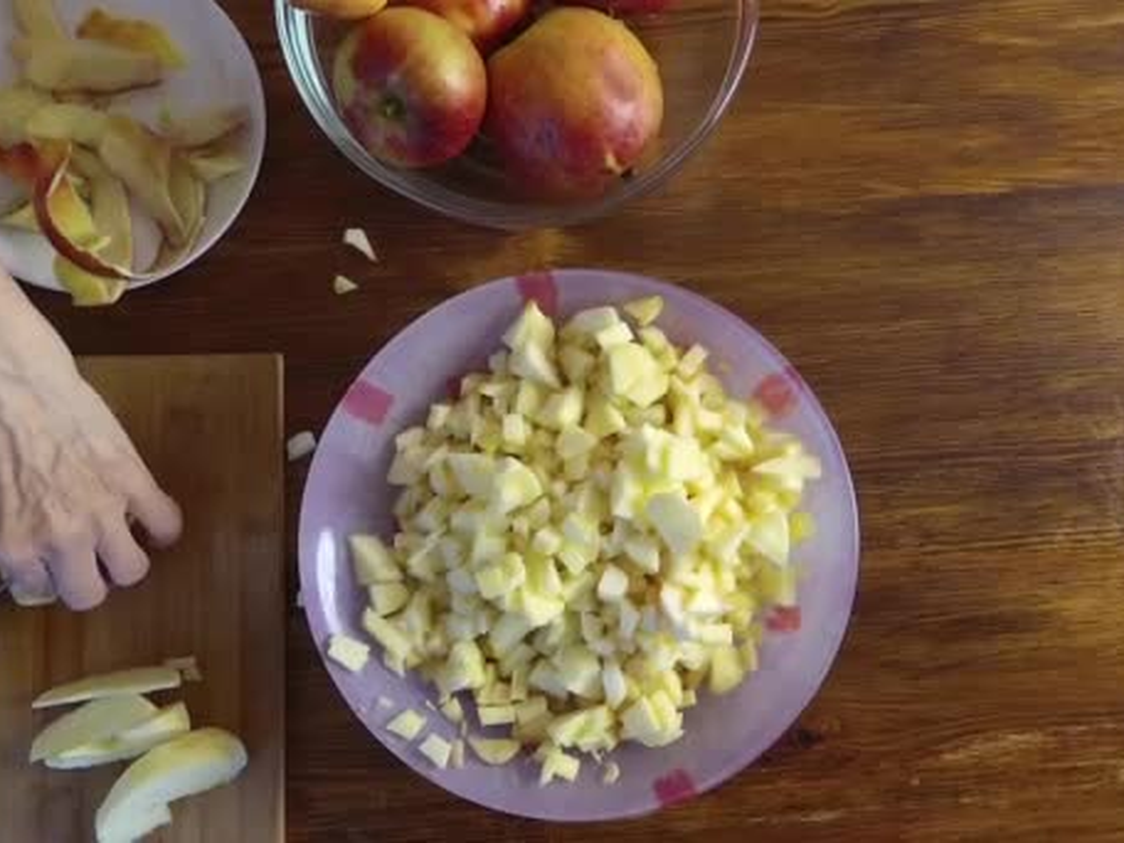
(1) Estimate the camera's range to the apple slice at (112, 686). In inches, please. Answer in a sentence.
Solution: The apple slice at (112, 686) is at a depth of 39.0 inches.
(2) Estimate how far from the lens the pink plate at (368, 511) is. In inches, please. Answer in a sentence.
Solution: The distance from the camera to the pink plate at (368, 511) is 39.7 inches.
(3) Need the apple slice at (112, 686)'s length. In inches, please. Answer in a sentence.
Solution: The real-world length of the apple slice at (112, 686) comes to approximately 2.7 inches.
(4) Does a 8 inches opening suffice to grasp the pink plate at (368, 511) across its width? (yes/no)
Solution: No
